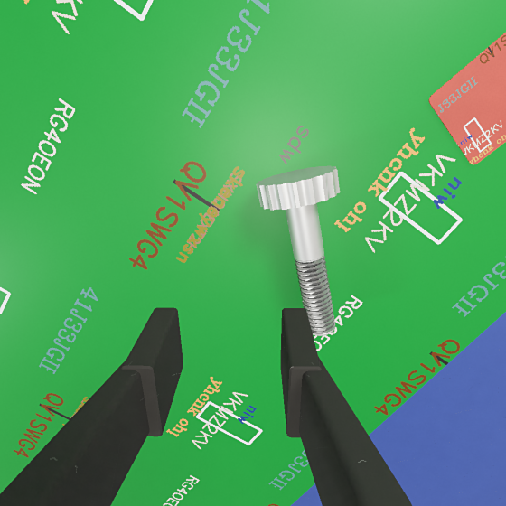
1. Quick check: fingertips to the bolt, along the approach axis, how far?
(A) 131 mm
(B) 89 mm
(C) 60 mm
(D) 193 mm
B
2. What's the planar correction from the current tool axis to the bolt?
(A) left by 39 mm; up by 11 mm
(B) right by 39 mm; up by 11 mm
B
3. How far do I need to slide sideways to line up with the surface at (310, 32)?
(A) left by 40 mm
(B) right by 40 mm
B
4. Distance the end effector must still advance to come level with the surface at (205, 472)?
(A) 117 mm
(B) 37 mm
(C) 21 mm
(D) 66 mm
A
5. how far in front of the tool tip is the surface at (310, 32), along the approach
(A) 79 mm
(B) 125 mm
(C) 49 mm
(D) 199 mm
B
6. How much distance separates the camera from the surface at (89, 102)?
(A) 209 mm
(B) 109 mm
A
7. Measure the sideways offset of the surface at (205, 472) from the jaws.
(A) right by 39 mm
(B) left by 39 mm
B
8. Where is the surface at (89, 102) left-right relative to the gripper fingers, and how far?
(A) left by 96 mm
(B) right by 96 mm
A
